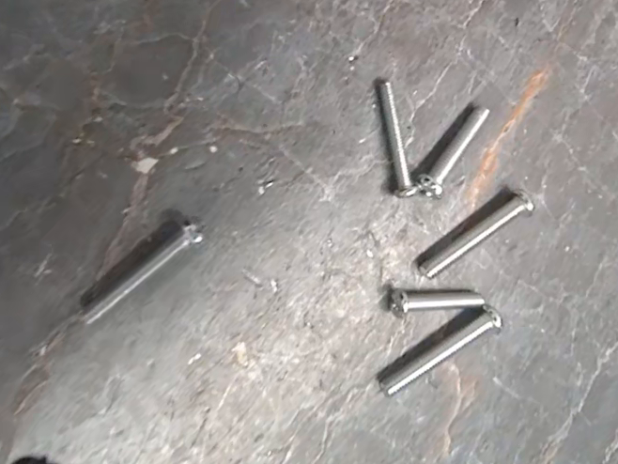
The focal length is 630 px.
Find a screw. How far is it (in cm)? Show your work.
Pixel: (517, 207)
Edges: (420, 268), (527, 195)
Apparent size = √((527 − 420)² + (268 − 195)²) = 130 px
Physical size ≈ 4.2 cm
Distance from the camera = focal length × physical size / apparent size = 630 × 4.2 / 130 = 20.4 cm
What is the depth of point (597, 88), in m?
0.224
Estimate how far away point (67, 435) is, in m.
0.151
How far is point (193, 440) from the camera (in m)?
0.163
